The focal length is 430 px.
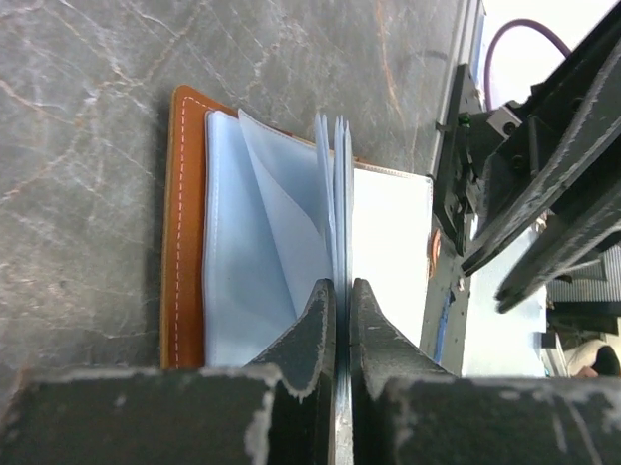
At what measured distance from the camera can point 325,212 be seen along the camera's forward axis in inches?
5.35

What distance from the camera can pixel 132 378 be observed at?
0.035 m

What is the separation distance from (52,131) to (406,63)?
26.4 centimetres

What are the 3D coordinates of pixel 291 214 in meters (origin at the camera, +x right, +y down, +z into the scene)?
(-0.006, -0.006, 0.152)

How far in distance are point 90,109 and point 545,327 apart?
837 millimetres

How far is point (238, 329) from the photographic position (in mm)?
150

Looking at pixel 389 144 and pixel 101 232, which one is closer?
pixel 101 232

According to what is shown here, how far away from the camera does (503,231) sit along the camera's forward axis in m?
0.127

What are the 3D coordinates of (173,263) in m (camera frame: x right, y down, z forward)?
(-0.041, 0.009, 0.135)

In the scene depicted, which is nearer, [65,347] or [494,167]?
[65,347]

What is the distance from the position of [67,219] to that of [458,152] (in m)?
0.327

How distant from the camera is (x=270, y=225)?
154 mm

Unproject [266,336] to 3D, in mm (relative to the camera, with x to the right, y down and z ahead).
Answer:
(-15, 37, 157)

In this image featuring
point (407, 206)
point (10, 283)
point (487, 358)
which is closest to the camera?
point (10, 283)

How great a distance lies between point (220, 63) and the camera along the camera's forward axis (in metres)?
0.163

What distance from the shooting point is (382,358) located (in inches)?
3.15

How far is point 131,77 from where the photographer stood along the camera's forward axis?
133 millimetres

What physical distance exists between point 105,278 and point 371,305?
7.2 cm

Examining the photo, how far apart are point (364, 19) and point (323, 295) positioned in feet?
0.685

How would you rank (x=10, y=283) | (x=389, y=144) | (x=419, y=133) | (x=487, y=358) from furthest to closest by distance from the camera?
(x=487, y=358) > (x=419, y=133) > (x=389, y=144) > (x=10, y=283)

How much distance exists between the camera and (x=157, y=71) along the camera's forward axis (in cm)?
14.1

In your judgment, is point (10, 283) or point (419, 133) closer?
point (10, 283)
